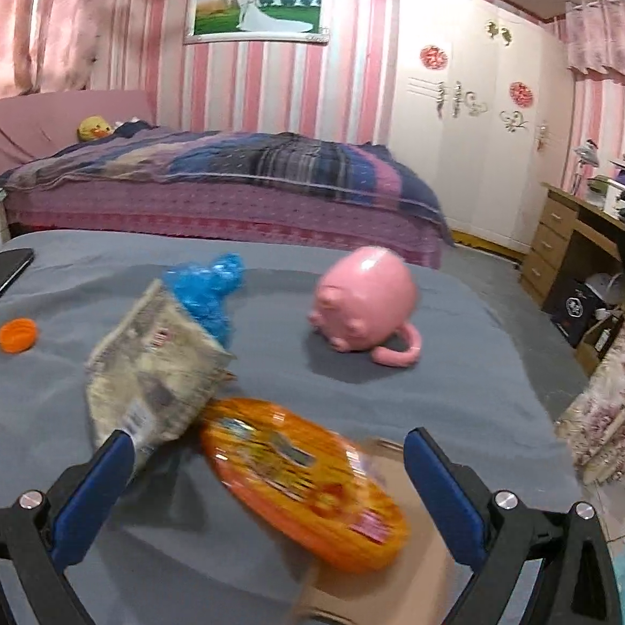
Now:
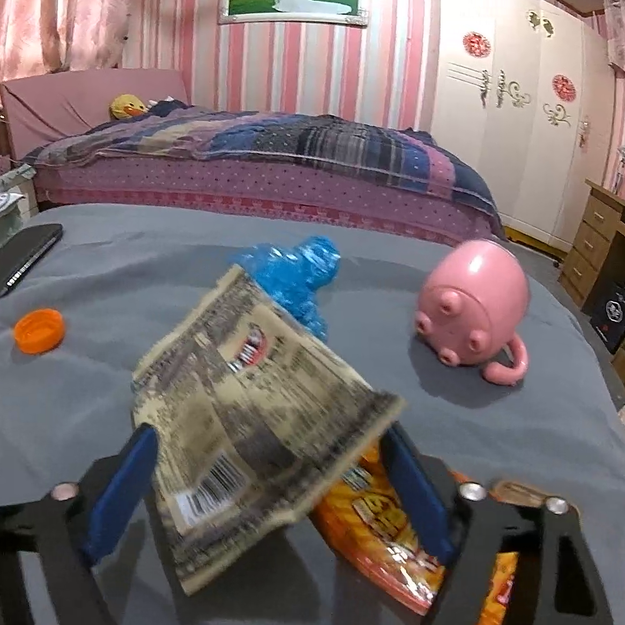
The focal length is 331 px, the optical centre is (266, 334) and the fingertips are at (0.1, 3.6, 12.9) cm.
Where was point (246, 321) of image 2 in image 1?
[160, 317]
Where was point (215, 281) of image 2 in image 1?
[144, 292]
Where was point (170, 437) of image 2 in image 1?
[108, 400]
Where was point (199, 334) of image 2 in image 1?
[131, 329]
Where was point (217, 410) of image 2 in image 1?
[136, 376]
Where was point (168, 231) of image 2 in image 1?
[122, 254]
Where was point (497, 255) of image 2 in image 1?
[385, 258]
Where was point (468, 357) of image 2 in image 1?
[353, 343]
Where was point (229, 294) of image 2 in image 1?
[152, 300]
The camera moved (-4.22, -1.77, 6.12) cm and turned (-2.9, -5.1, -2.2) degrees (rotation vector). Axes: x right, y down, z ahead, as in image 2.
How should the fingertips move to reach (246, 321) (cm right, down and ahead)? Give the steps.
In image 1: (160, 317)
Lens distortion: too large to triangulate
Depth by eye ≈ 15.2 cm
Right of the camera = (x - centre x) · depth / focal length = (246 - 266) · 15.2 / 331 = -0.9 cm
Down from the camera = (y - centre y) · depth / focal length = (321 - 334) · 15.2 / 331 = -0.6 cm
From the fingertips = (right, down, depth) - fingertips = (-0.9, -0.6, 15.2) - (0.1, 3.6, 12.9) = (-1.0, -4.2, 2.3) cm
Between the fingers? no
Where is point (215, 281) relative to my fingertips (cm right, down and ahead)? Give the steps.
In image 1: (144, 292)
Lens distortion: too large to triangulate
Depth by eye ≈ 25.5 cm
Right of the camera = (x - centre x) · depth / focal length = (215 - 266) · 25.5 / 331 = -3.9 cm
Down from the camera = (y - centre y) · depth / focal length = (281 - 334) · 25.5 / 331 = -4.1 cm
From the fingertips = (right, down, depth) - fingertips = (-3.9, -4.1, 25.5) - (0.1, 3.6, 12.9) = (-4.0, -7.7, 12.6) cm
Between the fingers? no
